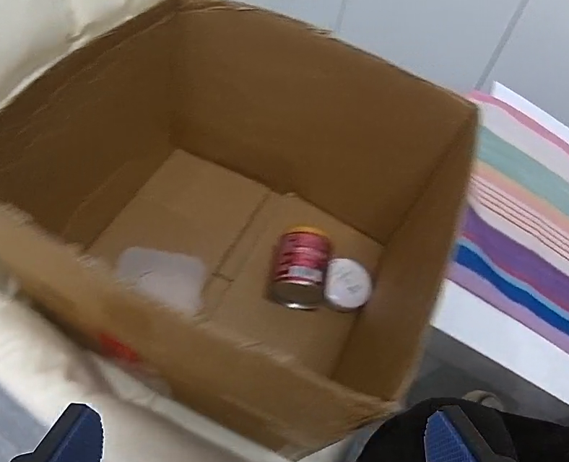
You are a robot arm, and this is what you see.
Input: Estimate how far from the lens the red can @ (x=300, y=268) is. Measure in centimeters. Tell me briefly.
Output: Its depth is about 39.8 cm.
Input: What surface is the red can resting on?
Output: It is resting on the bottom of the open box.
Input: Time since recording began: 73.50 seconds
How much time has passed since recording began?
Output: 73.50 seconds
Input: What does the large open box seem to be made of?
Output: Brown cardboard
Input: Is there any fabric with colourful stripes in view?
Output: Yes, at the right
